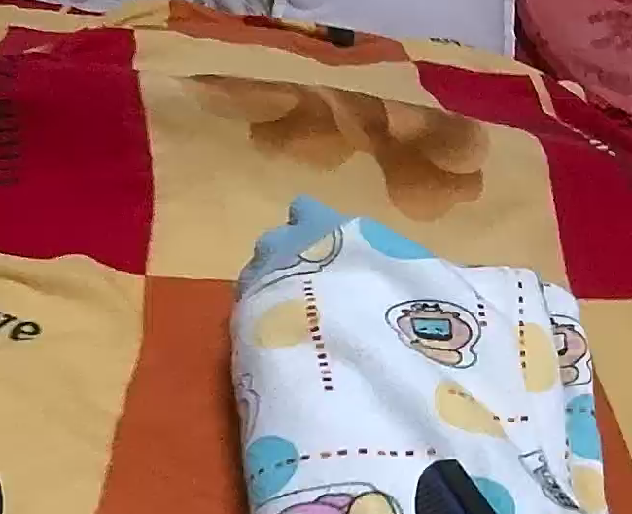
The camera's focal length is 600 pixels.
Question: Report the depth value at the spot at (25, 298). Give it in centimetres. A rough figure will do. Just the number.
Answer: 26

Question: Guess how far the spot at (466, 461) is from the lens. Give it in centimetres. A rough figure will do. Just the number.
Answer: 17

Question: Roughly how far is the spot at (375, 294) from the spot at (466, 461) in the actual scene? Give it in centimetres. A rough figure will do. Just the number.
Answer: 6

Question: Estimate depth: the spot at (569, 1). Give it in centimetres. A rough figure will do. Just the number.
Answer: 86

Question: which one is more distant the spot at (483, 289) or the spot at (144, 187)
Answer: spot at (144, 187)

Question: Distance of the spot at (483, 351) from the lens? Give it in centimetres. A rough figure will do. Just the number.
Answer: 20

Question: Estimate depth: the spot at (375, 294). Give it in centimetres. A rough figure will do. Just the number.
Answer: 20

